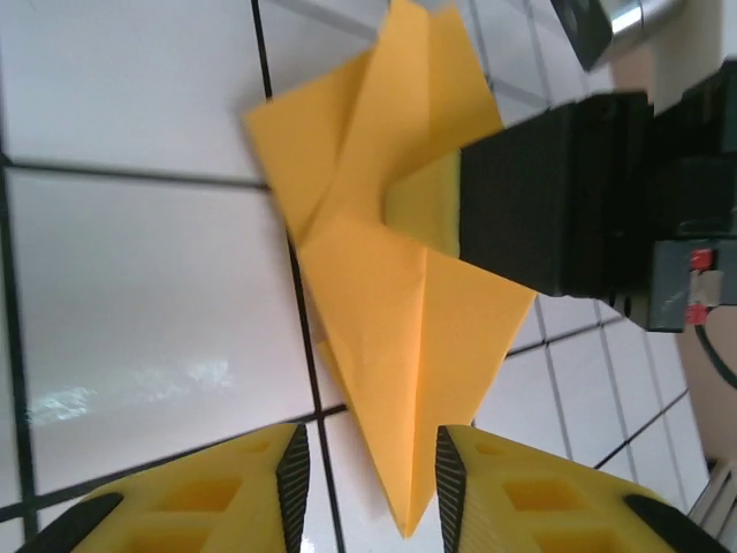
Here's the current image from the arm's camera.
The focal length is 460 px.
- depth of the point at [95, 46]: 0.16 meters.
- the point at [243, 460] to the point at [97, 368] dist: 0.09 meters.
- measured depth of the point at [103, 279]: 0.15 meters.
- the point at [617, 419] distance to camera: 0.38 meters.
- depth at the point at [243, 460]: 0.07 meters.
